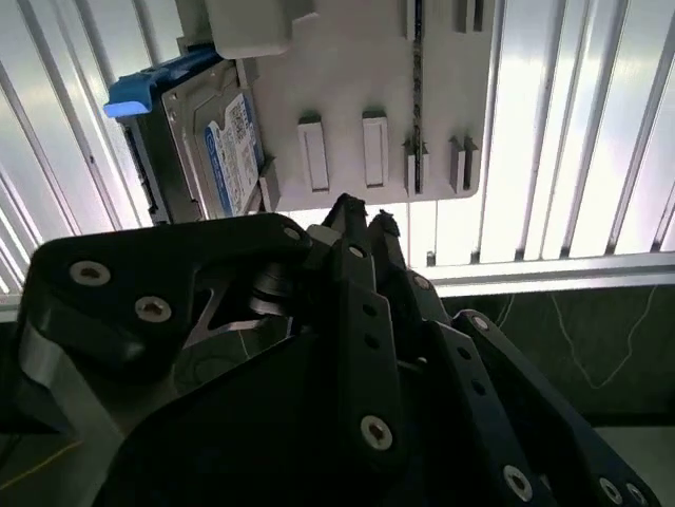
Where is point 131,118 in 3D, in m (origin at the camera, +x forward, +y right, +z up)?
(0.166, -0.082, 0.053)

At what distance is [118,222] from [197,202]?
0.753 ft

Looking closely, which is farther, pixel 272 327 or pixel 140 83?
pixel 140 83

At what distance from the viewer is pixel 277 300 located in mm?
108

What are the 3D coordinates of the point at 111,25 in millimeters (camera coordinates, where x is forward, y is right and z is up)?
(287, -156, 156)

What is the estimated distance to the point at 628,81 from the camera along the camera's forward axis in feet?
0.975

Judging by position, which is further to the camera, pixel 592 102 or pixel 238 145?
pixel 592 102

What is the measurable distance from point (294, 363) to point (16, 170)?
0.384 metres

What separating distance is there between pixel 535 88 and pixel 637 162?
10.9 centimetres

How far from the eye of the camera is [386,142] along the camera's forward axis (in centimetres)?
30.9

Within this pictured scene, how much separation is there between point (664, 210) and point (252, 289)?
0.389m

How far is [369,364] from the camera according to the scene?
0.075 meters

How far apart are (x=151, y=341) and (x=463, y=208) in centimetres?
32.6

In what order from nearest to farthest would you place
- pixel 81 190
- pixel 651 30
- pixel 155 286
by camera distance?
pixel 155 286 → pixel 651 30 → pixel 81 190

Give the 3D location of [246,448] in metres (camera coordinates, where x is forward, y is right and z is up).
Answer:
(0.061, -0.013, -0.029)

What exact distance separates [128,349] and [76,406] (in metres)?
0.012

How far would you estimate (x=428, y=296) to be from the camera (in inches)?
4.79

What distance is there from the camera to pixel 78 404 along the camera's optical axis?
0.063 m

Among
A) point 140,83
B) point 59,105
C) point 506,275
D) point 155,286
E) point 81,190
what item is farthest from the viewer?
point 506,275

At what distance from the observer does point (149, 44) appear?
0.293 meters

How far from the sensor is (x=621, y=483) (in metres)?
0.080

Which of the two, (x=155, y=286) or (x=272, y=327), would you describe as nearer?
(x=155, y=286)

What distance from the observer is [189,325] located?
7.2cm
